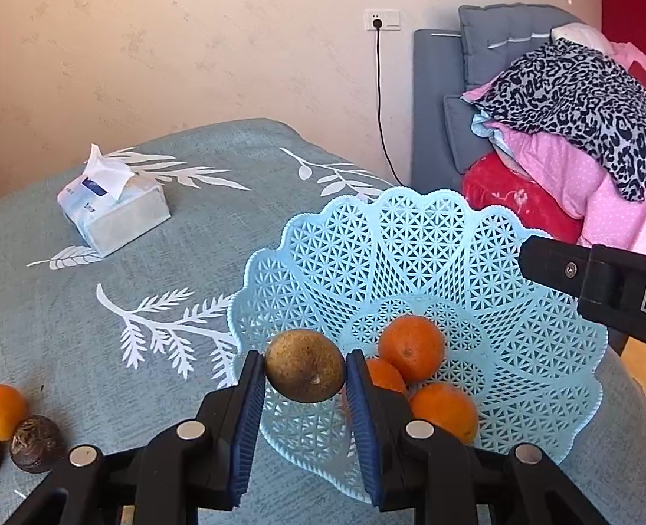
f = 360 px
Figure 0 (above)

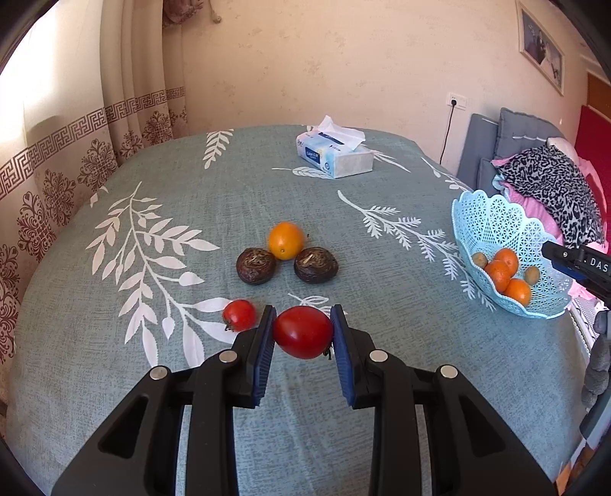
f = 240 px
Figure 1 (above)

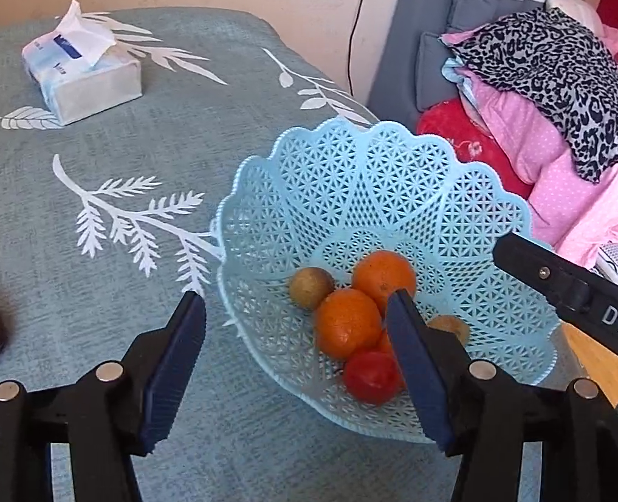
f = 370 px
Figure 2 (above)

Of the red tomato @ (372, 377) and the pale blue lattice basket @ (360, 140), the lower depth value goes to the red tomato.
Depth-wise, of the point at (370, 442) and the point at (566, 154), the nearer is the point at (370, 442).
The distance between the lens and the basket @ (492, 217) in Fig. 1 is 272mm.
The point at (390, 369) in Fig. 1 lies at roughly 66mm from the camera.
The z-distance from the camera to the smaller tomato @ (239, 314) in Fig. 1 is 175mm.
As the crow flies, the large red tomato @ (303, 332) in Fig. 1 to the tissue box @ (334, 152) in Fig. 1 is 322mm.
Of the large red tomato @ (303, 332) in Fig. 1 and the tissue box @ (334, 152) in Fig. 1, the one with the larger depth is the tissue box.
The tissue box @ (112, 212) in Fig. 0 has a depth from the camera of 304mm.
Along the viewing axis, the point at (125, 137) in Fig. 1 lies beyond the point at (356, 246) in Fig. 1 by 176mm.
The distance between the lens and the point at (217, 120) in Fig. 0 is 1102mm.
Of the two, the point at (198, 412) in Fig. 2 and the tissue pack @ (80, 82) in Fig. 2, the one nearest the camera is the point at (198, 412) in Fig. 2.
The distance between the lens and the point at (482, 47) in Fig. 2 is 1175mm.
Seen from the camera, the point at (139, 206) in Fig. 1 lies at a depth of 302mm.
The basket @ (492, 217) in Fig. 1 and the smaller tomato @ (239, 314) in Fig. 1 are 370mm apart.
